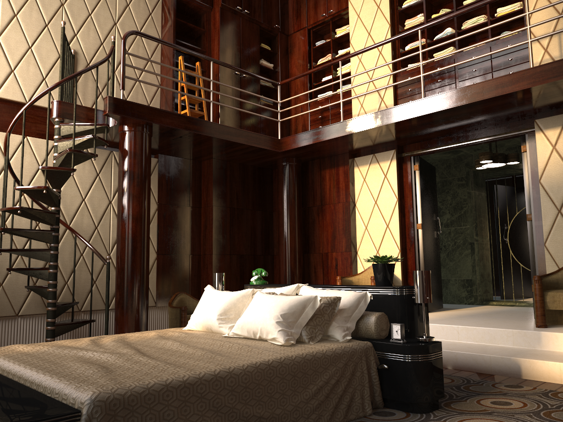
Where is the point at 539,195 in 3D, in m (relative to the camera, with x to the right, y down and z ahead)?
(2.45, -0.14, 4.63)

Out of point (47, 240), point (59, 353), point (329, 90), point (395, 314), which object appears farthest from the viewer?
point (329, 90)

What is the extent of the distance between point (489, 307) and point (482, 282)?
616 mm

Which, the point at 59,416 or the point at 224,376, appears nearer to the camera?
the point at 59,416

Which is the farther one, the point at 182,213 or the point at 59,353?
the point at 182,213

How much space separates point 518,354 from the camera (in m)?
3.56

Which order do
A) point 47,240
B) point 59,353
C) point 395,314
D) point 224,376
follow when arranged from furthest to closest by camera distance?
1. point 47,240
2. point 395,314
3. point 59,353
4. point 224,376

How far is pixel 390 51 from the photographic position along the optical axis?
5800mm

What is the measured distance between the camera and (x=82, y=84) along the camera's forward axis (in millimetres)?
5331

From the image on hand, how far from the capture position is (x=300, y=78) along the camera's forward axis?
6.89 metres

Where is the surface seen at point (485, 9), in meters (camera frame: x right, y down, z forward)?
(2.25, -2.23, 5.38)

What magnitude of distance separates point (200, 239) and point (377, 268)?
138 inches

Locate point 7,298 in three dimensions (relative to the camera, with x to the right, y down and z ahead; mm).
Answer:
(-2592, 829, 4612)

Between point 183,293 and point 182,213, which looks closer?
point 183,293

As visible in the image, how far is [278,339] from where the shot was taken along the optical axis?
256 centimetres

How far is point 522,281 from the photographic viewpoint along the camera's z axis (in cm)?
637

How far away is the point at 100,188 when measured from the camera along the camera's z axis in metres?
5.37

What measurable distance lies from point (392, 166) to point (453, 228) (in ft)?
5.63

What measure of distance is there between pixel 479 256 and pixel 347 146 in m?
2.54

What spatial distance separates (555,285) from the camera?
414 centimetres

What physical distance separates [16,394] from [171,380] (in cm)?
58

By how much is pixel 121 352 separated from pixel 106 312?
2.36 metres

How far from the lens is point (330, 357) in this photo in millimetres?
2431
